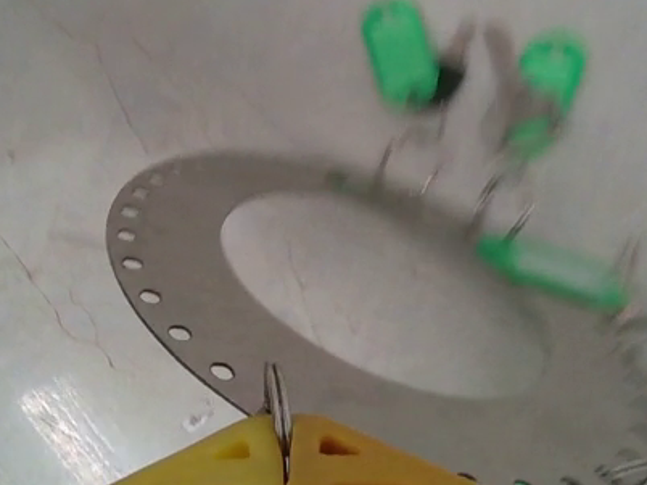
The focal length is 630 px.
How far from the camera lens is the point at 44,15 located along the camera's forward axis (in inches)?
10.67

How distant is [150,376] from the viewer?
0.225 m

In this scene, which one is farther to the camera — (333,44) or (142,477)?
(333,44)

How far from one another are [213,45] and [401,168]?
0.309 feet

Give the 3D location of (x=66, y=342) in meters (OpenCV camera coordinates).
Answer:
(-0.097, 0.038, 0.233)

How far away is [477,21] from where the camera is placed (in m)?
0.241

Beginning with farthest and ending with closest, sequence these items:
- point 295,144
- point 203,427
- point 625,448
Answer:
1. point 295,144
2. point 203,427
3. point 625,448

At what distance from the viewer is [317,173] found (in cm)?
23.5

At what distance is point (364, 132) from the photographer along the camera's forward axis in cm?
23.7

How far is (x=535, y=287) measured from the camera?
21.5 cm

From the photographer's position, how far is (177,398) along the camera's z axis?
222 mm

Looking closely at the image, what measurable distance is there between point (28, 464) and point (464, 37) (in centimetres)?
22.5

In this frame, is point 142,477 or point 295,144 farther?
point 295,144

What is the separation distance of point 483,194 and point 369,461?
0.162m

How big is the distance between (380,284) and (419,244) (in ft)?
0.064

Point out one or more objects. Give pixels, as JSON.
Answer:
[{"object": "keyring", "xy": [190, 274]}]

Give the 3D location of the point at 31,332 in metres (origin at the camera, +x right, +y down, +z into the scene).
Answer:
(-0.112, 0.035, 0.235)

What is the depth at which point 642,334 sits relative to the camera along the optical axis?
20.8cm
